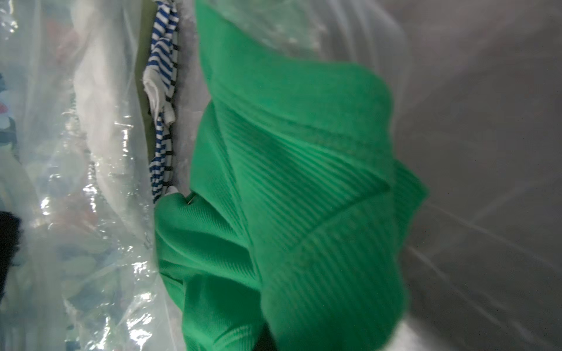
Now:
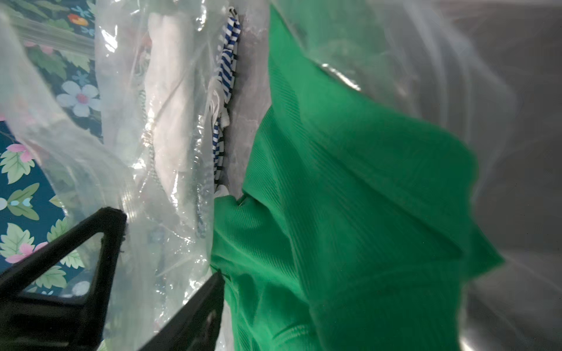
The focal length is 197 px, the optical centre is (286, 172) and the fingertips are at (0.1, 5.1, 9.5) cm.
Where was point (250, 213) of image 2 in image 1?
[198, 211]
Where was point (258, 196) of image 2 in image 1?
[202, 192]
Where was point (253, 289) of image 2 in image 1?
[199, 290]
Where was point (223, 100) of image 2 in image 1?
[163, 92]
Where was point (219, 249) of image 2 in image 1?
[166, 254]
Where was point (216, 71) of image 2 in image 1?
[152, 60]
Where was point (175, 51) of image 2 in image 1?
[98, 36]
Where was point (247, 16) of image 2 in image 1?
[185, 3]
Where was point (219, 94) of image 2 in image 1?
[157, 85]
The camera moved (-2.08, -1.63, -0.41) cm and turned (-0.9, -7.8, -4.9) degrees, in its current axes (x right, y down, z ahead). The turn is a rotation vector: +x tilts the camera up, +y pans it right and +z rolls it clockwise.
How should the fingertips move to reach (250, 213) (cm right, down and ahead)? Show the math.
In image 1: (198, 211)
Lens distortion: small
With the camera's turn undone = (198, 211) rotated by (0.9, 7.8, 4.9) degrees = (226, 200)
Parallax in x = 226 - 250 = -24 px
Pixels from centre = 226 - 286 = -60 px
Depth = (focal length × move right - pixels from centre × move ahead) / parallax = (197 × (-2.08) - (-60) × (-0.41)) / (-24) = (-409.76 - 24.6) / (-24) = -434.36 / (-24) = 18.1 cm
Right of the camera ≈ -3.3 cm
Down from the camera ≈ 3.5 cm
Offset = (right, down, depth) - fingertips = (-3.3, 3.5, 18.1) - (0.1, 5.1, 9.5) = (-3.4, -1.6, 8.6) cm
Between the fingers? no
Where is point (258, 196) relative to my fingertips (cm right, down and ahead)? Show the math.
In image 1: (202, 192)
Lens distortion: small
With the camera's turn undone = (202, 192) rotated by (0.9, 7.8, 4.9) degrees = (231, 182)
Parallax in x = 231 - 258 = -27 px
Pixels from centre = 231 - 286 = -55 px
Depth = (focal length × move right - pixels from centre × move ahead) / parallax = (197 × (-2.08) - (-55) × (-0.41)) / (-27) = (-409.76 - 22.55) / (-27) = -432.31 / (-27) = 16.0 cm
Right of the camera ≈ -2.3 cm
Down from the camera ≈ 1.8 cm
Offset = (right, down, depth) - fingertips = (-2.3, 1.8, 16.0) - (0.1, 5.1, 9.5) = (-2.4, -3.3, 6.5) cm
Between the fingers? no
